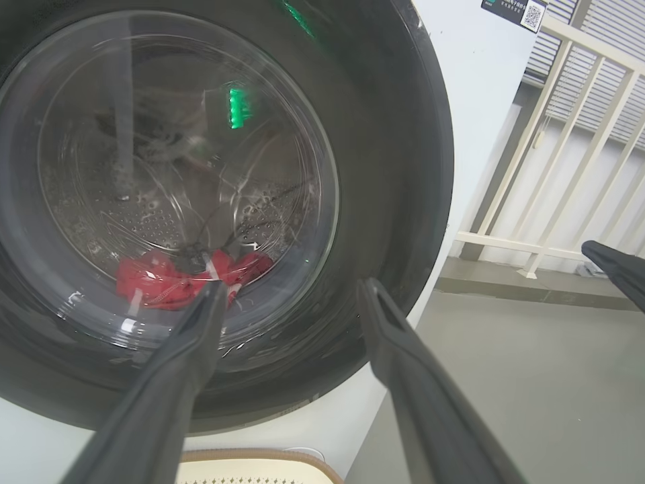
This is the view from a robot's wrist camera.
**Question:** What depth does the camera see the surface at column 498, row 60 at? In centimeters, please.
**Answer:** 29.5cm.

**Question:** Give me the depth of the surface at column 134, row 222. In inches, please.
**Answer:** 13.7in.

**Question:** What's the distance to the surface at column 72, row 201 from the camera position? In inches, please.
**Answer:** 12.1in.

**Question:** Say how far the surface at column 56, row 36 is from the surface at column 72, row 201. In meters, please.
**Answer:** 0.162m.

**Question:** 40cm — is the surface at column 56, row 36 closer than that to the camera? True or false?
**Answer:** True.

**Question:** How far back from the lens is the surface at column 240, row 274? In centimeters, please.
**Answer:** 38.7cm.

